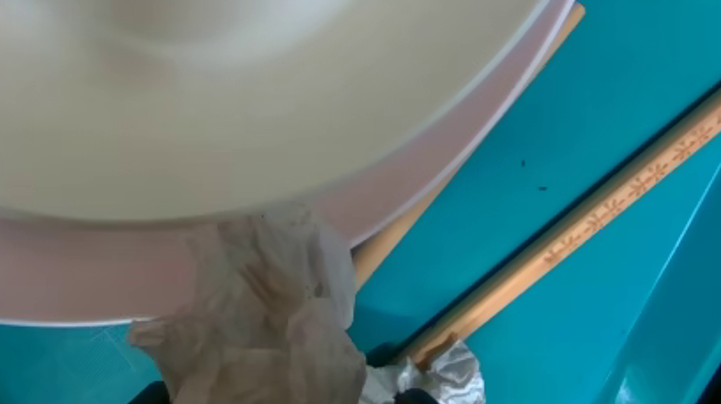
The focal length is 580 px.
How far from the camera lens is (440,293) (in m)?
0.15

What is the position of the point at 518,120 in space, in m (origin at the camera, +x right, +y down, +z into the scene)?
(0.036, -0.019, 0.137)

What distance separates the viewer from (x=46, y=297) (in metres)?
0.10

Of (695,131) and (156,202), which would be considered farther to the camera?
(695,131)

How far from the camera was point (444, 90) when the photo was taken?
3.12 inches

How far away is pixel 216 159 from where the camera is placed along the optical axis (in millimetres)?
86

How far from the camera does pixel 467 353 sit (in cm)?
14.1

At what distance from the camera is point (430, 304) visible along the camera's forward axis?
0.483ft

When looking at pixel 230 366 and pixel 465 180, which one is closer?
pixel 230 366

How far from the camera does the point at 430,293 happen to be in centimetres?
14.6

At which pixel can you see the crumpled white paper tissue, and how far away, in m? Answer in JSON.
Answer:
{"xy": [253, 367], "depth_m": 0.080}

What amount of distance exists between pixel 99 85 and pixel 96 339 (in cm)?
6.0

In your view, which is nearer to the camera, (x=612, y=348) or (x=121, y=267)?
(x=121, y=267)

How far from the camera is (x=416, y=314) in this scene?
14.7 cm

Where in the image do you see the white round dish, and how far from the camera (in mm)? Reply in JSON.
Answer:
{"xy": [165, 67], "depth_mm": 108}

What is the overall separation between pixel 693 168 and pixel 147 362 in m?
0.14

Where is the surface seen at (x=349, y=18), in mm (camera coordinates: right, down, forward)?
(-3, -36, 112)

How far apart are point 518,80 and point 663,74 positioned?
54 millimetres

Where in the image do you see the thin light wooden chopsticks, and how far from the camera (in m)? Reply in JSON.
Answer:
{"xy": [642, 173], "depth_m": 0.145}

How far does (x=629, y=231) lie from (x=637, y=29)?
51 mm
